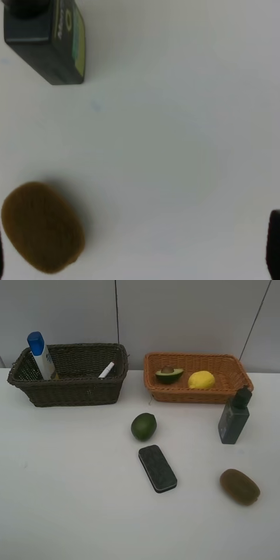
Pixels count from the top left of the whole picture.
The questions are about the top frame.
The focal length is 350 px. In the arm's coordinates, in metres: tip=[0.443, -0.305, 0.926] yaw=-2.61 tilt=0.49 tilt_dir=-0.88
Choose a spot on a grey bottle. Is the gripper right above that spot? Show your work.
Grey bottle: at (47, 41)
Spot straight below the gripper: (145, 194)
Gap right in the picture ≈ -0.062 m
Gap up in the picture ≈ 0.108 m
Picture right, in the arm's axes = (cos(yaw), sin(yaw)) = (cos(-2.61), sin(-2.61)) = (-0.862, -0.507)
Picture up, in the arm's axes = (-sin(yaw), cos(yaw)) = (0.507, -0.862)
Move = gap right · picture right + gap up · picture up = -0.062 · (-0.862, -0.507) + 0.108 · (0.507, -0.862) = (0.108, -0.062) m
Target = tip + move = (0.443, -0.305) + (0.108, -0.062) = (0.551, -0.367) m
Distance to move = √(0.108² + (-0.062)²) = 0.125 m
Lined up (within 0.02 m)? 0.125 ≥ 0.02, so no
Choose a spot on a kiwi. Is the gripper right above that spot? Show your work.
Kiwi: at (44, 228)
Spot straight below the gripper: (145, 194)
Gap right in the picture ≈ -0.086 m
Gap up in the picture ≈ -0.025 m
Picture right, in the arm's axes = (cos(yaw), sin(yaw)) = (cos(-2.61), sin(-2.61)) = (-0.862, -0.507)
Picture up, in the arm's axes = (-sin(yaw), cos(yaw)) = (0.507, -0.862)
Move = gap right · picture right + gap up · picture up = -0.086 · (-0.862, -0.507) + (-0.025) · (0.507, -0.862) = (0.061, 0.065) m
Target = tip + move = (0.443, -0.305) + (0.061, 0.065) = (0.504, -0.240) m
Distance to move = √(0.061² + 0.065²) = 0.089 m
Lined up (within 0.02 m)? 0.089 ≥ 0.02, so no
